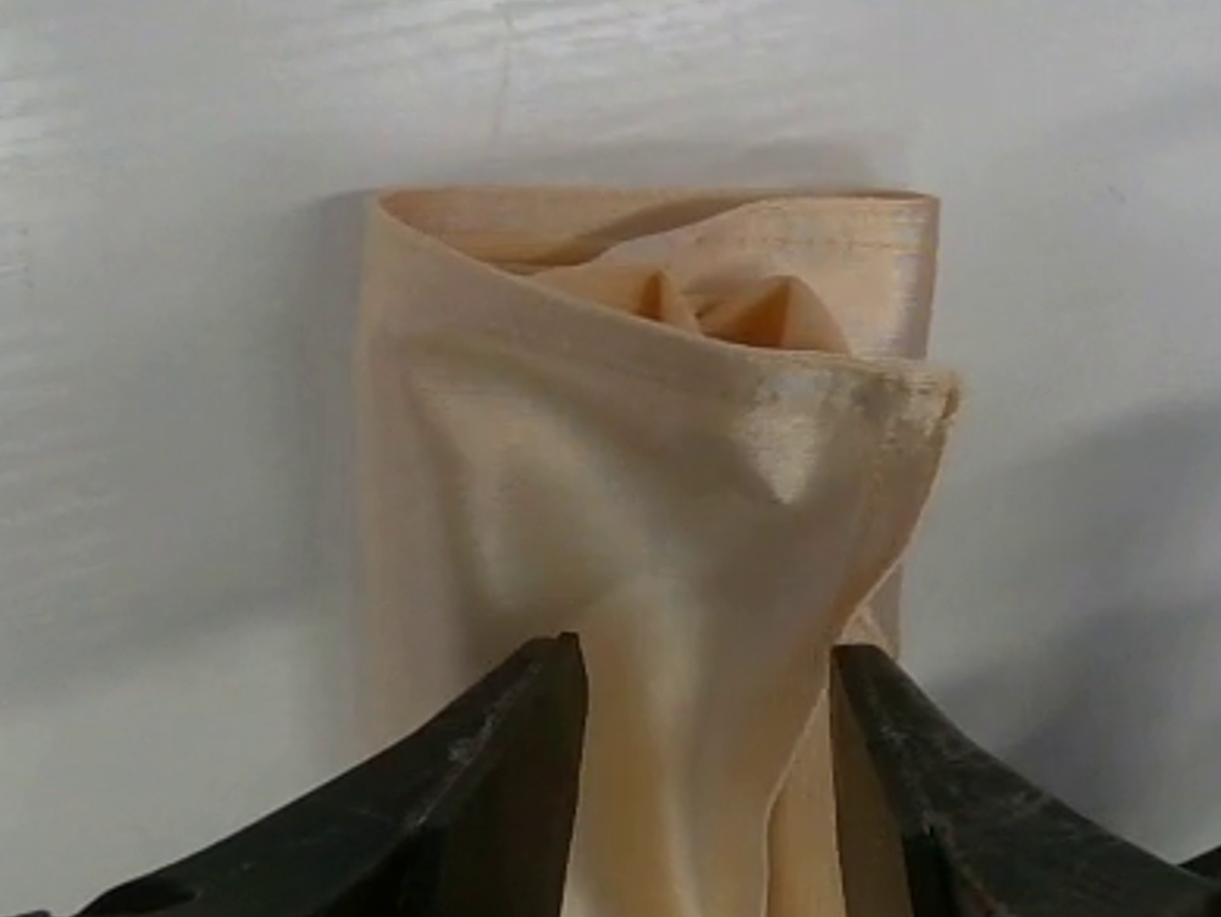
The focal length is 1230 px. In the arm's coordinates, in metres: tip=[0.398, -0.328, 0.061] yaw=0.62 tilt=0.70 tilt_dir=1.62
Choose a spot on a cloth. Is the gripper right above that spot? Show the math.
Cloth: pixel (655, 427)
Where the gripper would land: (624, 586)
Gap right in the image: about 0.003 m
Gap up in the image: about 0.023 m
Image right, in the arm's axes = (cos(yaw), sin(yaw)) = (cos(0.62), sin(0.62)) = (0.814, 0.581)
Image up, in the arm's axes = (-sin(yaw), cos(yaw)) = (-0.581, 0.814)
Move = gap right * image right + gap up * image up = 0.003 * (0.814, 0.581) + 0.023 * (-0.581, 0.814) = (-0.011, 0.020) m
Target = tip + move = (0.398, -0.328) + (-0.011, 0.020) = (0.387, -0.308) m
Distance to move = sqrt((-0.011)^2 + 0.020^2) = 0.023 m
Lined up (within 0.02 m)? 0.023 >= 0.02, so no
